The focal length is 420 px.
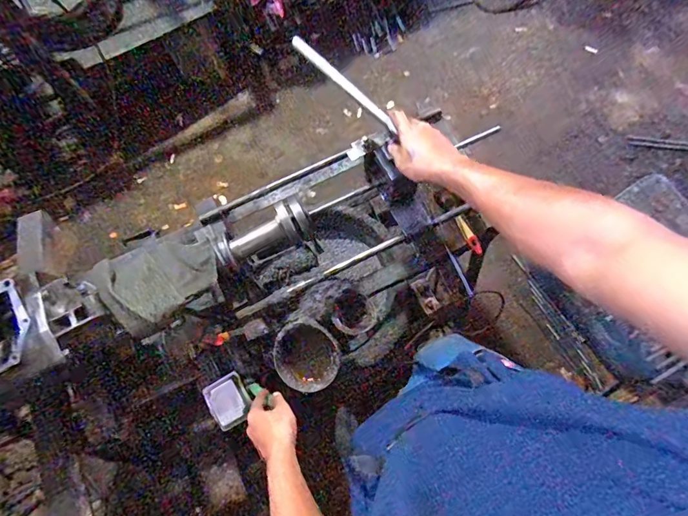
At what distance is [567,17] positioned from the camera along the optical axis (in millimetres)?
1696

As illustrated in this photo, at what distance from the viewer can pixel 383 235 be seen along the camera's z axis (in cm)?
131.0

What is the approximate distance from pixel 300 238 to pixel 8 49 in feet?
4.502

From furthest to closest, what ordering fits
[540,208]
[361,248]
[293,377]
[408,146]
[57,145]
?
1. [57,145]
2. [361,248]
3. [293,377]
4. [408,146]
5. [540,208]

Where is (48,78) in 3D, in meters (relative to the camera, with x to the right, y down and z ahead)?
(-0.986, -0.600, 1.411)

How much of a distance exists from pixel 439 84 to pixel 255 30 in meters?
0.732

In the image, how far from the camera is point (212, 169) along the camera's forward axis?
63.61 inches

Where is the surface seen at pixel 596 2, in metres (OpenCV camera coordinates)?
(1.024, -1.035, 1.713)

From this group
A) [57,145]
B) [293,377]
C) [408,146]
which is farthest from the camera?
[57,145]

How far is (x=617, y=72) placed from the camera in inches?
67.08

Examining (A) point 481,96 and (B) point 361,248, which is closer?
(B) point 361,248

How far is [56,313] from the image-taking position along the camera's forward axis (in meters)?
0.694

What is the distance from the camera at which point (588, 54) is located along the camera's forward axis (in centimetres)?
171.3

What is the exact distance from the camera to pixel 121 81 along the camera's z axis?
1.491 m

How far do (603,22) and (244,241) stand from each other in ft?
5.749

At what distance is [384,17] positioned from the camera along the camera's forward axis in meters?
1.689

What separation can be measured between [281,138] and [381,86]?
19.00 inches

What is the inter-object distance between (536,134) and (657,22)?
0.852 metres

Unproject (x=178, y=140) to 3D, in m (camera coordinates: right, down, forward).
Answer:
(-0.645, -0.459, 1.645)

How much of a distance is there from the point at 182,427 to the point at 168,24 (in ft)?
4.319

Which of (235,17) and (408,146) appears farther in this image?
(235,17)

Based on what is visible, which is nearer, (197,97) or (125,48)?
(125,48)

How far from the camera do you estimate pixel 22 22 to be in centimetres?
128.4
